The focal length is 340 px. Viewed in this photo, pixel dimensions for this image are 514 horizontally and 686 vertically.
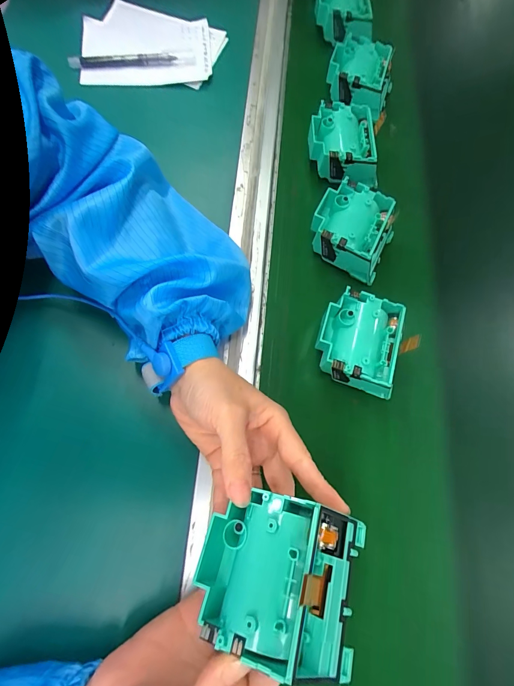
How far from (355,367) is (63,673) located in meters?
0.269

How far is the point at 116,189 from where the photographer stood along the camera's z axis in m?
0.251

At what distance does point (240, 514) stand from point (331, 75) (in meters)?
0.474

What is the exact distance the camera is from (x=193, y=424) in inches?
9.70

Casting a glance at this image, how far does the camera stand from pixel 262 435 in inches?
9.18

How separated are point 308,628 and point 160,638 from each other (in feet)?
0.318

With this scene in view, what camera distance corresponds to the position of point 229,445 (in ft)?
0.652

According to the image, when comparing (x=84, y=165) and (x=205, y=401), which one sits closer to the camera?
(x=205, y=401)

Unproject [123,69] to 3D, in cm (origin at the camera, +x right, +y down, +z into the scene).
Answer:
(-16.1, -33.1, 41.3)

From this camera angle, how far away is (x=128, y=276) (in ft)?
0.778

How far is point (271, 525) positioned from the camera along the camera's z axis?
0.600 feet

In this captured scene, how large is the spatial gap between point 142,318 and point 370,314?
18.4 cm

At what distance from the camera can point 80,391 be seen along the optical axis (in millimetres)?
335

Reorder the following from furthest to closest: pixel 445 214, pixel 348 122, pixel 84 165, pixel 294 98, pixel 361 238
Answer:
pixel 445 214 → pixel 294 98 → pixel 348 122 → pixel 361 238 → pixel 84 165

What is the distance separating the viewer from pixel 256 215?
35.7 centimetres

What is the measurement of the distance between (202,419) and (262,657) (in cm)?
11.9

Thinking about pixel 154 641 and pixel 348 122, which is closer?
pixel 154 641

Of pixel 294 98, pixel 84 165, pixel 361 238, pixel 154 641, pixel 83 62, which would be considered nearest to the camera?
pixel 154 641

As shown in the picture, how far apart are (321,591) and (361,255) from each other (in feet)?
0.830

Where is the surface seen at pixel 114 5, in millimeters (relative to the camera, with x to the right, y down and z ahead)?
(-187, -443, 449)

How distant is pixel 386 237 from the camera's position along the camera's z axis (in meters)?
0.350

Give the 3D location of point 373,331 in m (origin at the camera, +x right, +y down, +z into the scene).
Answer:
(0.096, -0.010, 0.283)

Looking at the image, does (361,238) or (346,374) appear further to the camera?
(361,238)
